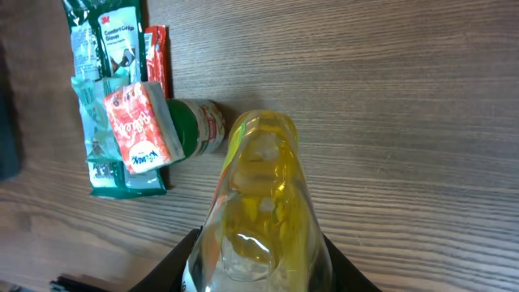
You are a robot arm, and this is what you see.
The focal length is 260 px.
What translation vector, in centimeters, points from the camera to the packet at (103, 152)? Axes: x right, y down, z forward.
(-20.5, 1.0, 34.9)
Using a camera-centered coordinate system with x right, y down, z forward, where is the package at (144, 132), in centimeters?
(-9.7, -1.1, 22.7)
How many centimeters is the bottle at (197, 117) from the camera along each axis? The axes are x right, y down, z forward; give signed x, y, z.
(-6.0, -2.9, 26.5)
